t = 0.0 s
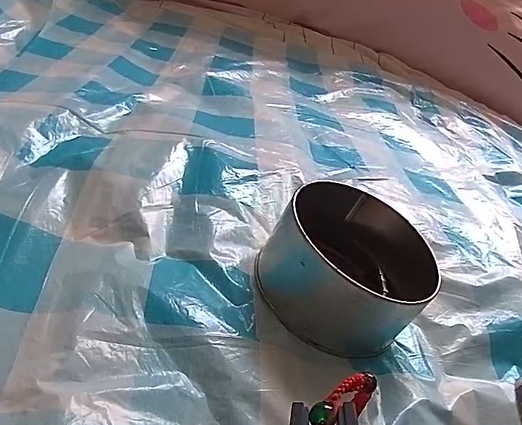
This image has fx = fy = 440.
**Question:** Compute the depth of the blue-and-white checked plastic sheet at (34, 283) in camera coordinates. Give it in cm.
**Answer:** 19.3

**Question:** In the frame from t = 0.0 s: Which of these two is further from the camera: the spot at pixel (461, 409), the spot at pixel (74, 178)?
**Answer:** spot at pixel (74, 178)

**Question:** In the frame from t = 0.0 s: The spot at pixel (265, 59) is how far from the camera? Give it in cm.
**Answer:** 66.0

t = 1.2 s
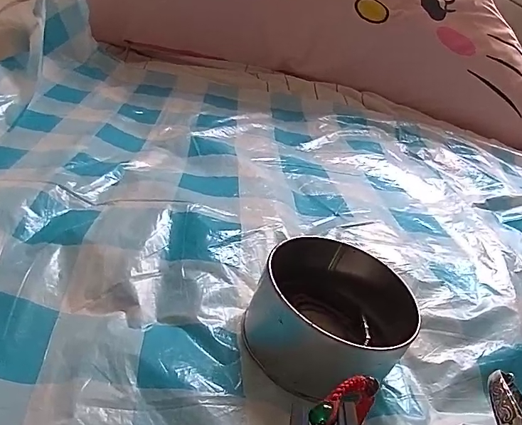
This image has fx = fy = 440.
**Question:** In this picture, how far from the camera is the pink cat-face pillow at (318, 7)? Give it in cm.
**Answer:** 81.2

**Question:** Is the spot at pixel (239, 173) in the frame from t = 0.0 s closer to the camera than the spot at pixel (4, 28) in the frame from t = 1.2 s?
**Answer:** Yes

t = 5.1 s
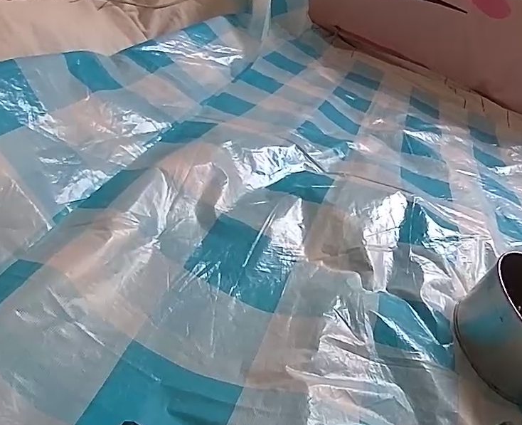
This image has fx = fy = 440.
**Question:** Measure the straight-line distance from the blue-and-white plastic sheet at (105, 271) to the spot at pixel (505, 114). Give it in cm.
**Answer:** 82.8

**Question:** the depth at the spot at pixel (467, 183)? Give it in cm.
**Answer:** 47.1

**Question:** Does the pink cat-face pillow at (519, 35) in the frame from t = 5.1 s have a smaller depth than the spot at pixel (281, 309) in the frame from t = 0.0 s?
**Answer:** No

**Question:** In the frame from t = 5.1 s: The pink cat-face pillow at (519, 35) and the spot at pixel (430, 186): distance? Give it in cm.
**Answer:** 57.9

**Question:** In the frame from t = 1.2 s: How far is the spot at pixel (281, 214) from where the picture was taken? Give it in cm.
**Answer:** 39.1

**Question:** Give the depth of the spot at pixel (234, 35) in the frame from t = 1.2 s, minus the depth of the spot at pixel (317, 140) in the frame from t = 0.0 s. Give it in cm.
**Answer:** 37.5

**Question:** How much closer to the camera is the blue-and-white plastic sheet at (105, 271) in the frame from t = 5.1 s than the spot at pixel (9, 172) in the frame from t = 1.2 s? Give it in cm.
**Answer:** 14.5

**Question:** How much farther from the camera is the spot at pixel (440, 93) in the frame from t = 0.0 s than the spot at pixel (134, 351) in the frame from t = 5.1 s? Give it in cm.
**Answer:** 59.4

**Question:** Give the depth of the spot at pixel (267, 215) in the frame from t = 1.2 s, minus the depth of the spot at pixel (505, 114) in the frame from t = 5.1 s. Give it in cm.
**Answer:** -39.6

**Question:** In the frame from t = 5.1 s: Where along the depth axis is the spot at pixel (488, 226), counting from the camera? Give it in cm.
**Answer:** 38.3

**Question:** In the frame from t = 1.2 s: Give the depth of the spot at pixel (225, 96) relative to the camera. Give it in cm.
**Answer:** 73.1

